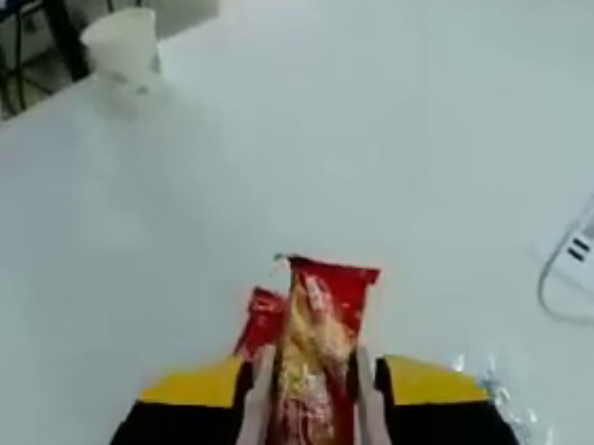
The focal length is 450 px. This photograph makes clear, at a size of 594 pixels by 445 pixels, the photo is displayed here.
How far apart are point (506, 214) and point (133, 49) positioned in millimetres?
336

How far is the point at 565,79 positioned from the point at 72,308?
482mm

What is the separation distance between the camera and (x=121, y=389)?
0.235 meters

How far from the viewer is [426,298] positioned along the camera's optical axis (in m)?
0.255

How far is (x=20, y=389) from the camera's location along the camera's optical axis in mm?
233

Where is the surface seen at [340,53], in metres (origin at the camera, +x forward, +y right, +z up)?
(0.440, 0.045, 0.175)

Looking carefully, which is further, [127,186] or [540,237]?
[127,186]

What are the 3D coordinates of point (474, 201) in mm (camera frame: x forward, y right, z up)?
(297, 125, 12)

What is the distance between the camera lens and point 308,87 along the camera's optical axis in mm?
403

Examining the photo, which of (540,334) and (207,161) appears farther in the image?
(207,161)

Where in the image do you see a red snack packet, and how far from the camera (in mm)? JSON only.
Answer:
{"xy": [319, 378], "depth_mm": 129}

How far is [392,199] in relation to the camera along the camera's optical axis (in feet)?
1.006

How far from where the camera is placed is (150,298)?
0.274 meters

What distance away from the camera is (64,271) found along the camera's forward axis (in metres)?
0.292

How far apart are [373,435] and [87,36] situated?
1.323 feet

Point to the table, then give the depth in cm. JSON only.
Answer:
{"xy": [434, 114], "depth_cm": 36.0}

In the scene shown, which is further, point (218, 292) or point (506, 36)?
point (506, 36)

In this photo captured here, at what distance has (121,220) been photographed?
1.044ft

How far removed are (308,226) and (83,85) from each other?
339 mm
